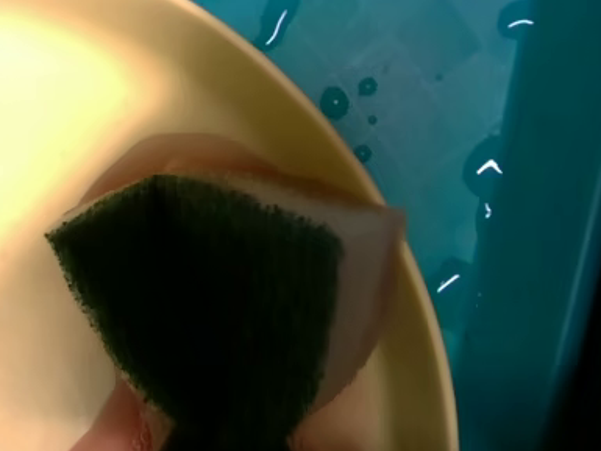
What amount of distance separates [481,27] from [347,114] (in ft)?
0.091

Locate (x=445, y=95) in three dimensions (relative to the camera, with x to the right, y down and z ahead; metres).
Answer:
(0.026, -0.024, 0.099)

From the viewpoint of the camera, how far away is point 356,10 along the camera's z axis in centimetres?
9.6

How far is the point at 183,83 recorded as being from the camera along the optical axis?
0.302ft

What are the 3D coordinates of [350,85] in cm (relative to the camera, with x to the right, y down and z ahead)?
(0.9, -2.6, 9.7)

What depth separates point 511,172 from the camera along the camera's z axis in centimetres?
9.8

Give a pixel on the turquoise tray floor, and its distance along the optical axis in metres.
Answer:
(416, 91), 0.098 metres

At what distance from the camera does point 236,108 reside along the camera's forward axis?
0.302ft

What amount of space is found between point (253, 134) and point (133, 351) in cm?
4.4

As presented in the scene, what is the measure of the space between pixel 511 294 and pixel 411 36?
51 millimetres

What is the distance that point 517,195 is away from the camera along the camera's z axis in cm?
9.8

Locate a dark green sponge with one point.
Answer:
(199, 295)

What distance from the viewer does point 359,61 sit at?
97 millimetres

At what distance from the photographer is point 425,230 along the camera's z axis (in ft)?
0.330

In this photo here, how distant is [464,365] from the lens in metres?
0.102

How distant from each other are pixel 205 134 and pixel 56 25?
0.113 feet
